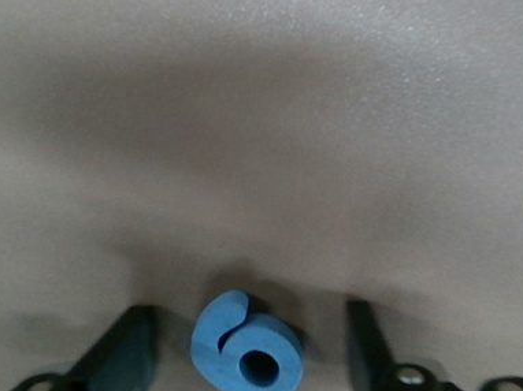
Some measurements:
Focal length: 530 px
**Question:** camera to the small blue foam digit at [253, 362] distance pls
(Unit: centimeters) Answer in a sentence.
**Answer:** It's about 14.9 cm away.

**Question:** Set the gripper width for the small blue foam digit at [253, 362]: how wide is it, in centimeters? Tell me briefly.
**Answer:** About 3.2 cm, judging by the image.

